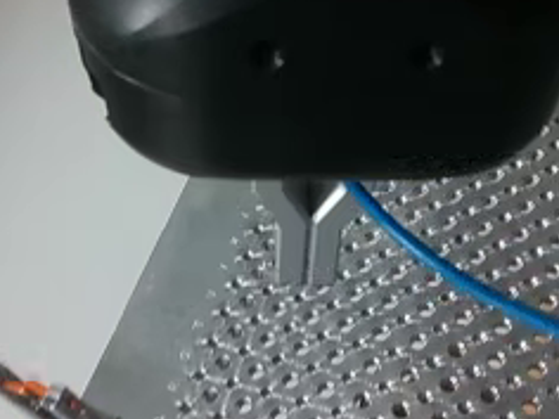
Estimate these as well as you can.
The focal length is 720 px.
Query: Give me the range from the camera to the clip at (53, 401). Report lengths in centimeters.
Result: 22.3 centimeters
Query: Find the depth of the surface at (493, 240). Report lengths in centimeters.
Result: 41.8 centimeters
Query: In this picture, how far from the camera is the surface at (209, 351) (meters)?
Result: 0.405 meters
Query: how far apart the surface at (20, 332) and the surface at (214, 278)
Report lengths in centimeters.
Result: 12.6 centimeters
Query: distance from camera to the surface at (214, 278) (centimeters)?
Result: 43.3 centimeters
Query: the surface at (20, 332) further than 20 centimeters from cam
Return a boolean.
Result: true
